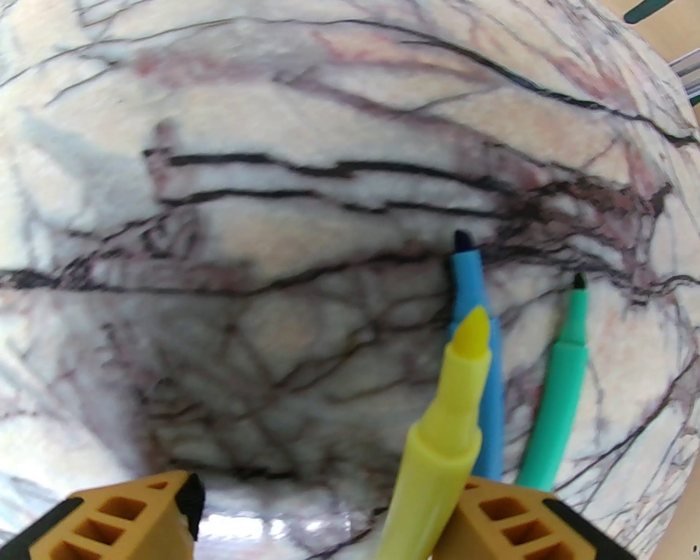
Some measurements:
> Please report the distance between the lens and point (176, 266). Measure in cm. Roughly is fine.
Approx. 10 cm
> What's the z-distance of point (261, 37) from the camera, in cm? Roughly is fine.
Approx. 10 cm
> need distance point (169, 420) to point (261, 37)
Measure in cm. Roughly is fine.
Approx. 12 cm
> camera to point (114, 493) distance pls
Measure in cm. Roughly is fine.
Approx. 7 cm
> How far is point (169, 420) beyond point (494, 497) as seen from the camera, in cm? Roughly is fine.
Approx. 3 cm
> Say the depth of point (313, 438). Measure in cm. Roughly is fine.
Approx. 10 cm
